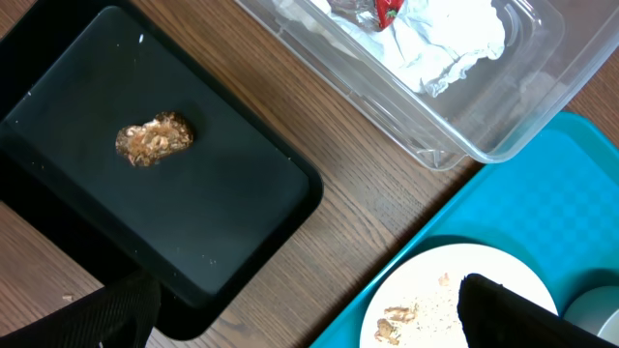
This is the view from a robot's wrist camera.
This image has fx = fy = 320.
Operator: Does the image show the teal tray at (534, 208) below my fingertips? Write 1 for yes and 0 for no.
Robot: 0
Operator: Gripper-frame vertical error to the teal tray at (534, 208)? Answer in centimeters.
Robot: down: 9 cm
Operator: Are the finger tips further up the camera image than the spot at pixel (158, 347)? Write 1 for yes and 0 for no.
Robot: 1
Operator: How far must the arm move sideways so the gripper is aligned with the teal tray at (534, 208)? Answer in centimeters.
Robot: right: 22 cm
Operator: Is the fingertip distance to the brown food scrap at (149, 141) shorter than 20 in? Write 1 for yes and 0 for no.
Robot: 1
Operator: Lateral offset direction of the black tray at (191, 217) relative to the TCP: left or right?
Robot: left
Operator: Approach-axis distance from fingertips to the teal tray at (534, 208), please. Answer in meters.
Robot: around 0.19 m
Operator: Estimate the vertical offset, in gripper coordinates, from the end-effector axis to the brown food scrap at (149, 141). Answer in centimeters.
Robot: down: 2 cm
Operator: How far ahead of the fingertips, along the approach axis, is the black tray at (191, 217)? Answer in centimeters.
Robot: around 18 cm
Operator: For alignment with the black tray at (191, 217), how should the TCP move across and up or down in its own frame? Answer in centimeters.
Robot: left: 11 cm, down: 9 cm
